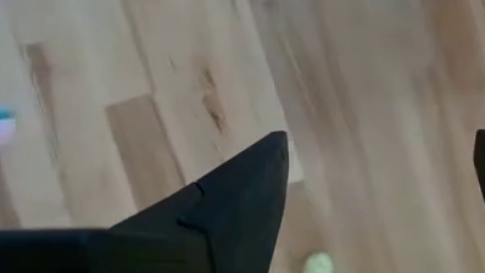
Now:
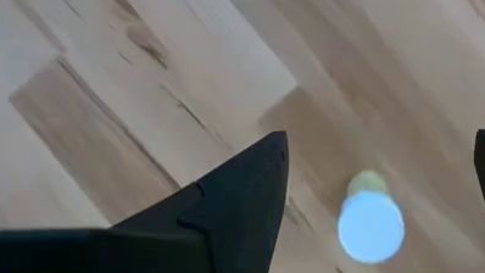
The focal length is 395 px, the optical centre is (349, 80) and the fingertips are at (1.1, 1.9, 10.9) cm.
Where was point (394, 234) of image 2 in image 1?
out of view
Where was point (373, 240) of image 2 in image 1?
out of view
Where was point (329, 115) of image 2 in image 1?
[315, 205]
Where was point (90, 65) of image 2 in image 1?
[170, 109]
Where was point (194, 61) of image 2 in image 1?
[241, 136]
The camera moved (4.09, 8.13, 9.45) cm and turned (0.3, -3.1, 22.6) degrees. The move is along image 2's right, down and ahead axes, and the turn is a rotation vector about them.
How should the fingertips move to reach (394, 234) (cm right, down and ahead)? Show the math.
Match in image 1: out of view, so can't triangulate
Estimated depth ≈ 15.5 cm
Right of the camera = (x - centre x) * depth / focal length = (394 - 349) * 15.5 / 395 = 1.8 cm
Down from the camera = (y - centre y) * depth / focal length = (234 - 80) * 15.5 / 395 = 6.0 cm
From the fingertips = (right, down, depth) - fingertips = (1.8, 6.0, 15.5) - (1.1, 1.9, 10.9) = (0.7, 4.1, 4.6) cm
If I closed now, would that point be between the fingertips? no
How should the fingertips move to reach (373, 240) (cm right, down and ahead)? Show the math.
Match in image 1: out of view, so can't triangulate
Estimated depth ≈ 15.5 cm
Right of the camera = (x - centre x) * depth / focal length = (373 - 349) * 15.5 / 395 = 0.9 cm
Down from the camera = (y - centre y) * depth / focal length = (240 - 80) * 15.5 / 395 = 6.3 cm
From the fingertips = (right, down, depth) - fingertips = (0.9, 6.3, 15.5) - (1.1, 1.9, 10.9) = (-0.2, 4.4, 4.6) cm
If I closed now, would that point be between the fingertips? no
